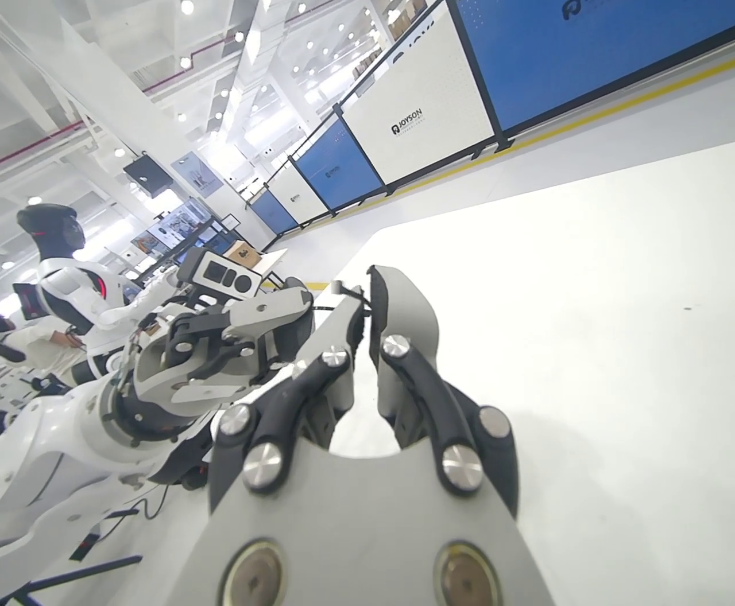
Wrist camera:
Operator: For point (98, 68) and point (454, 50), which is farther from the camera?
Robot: Point (98, 68).
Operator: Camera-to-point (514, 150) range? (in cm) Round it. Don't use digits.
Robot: Two hundred centimetres.
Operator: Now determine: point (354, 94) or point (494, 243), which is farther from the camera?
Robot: Point (354, 94).
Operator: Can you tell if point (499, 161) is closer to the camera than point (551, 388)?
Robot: Nope.
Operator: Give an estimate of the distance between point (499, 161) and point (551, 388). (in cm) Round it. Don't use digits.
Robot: Two hundred twenty-nine centimetres.
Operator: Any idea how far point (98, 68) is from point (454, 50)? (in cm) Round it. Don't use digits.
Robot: Five hundred eleven centimetres.
